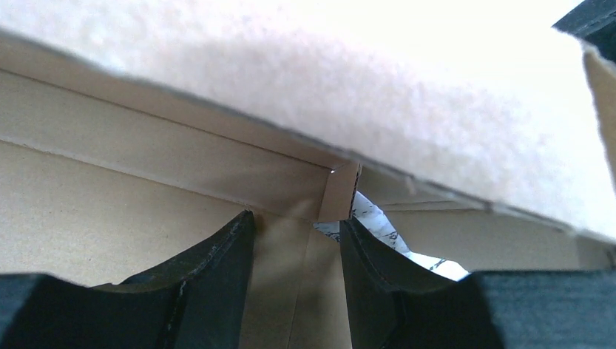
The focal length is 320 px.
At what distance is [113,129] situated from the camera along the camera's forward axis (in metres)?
0.157

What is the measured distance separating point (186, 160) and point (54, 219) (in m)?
0.061

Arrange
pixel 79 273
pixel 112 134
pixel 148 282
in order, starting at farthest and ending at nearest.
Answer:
pixel 112 134 → pixel 79 273 → pixel 148 282

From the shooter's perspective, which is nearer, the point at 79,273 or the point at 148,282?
the point at 148,282

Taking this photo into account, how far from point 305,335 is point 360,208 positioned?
0.068m

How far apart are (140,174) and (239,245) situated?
73 millimetres

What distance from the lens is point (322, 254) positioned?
16.1 centimetres

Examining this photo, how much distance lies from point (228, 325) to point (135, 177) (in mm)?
92

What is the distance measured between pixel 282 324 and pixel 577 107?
0.136 metres

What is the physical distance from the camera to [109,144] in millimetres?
155

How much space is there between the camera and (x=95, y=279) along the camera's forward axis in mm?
135

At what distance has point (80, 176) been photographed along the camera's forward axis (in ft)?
0.488

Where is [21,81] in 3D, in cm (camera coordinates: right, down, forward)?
(-13.7, -4.4, 15.3)

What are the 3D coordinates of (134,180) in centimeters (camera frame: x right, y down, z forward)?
(-8.3, 0.3, 15.4)

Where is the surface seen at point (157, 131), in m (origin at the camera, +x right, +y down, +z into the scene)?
(-0.076, -0.021, 0.162)

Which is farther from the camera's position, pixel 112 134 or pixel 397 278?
pixel 112 134

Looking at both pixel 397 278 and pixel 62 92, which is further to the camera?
pixel 62 92

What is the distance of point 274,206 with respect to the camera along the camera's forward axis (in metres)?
0.164

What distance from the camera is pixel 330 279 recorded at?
6.20 inches

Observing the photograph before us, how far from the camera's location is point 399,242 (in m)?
0.172

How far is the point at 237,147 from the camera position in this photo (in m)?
0.169

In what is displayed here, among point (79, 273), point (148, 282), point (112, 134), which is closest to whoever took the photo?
point (148, 282)

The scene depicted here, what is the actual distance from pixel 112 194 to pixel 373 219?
13.0cm
